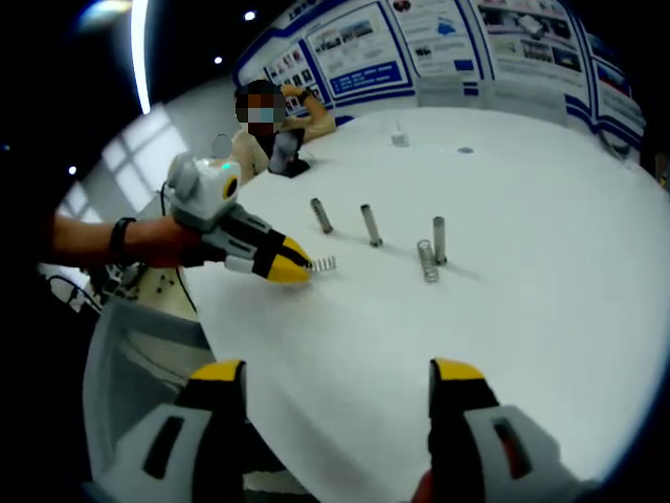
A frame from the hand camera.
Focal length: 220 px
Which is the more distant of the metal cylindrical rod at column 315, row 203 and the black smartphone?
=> The black smartphone.
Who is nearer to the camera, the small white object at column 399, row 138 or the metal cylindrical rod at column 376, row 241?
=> The metal cylindrical rod.
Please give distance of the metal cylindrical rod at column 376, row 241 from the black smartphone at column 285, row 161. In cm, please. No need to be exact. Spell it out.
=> Forty-eight centimetres.
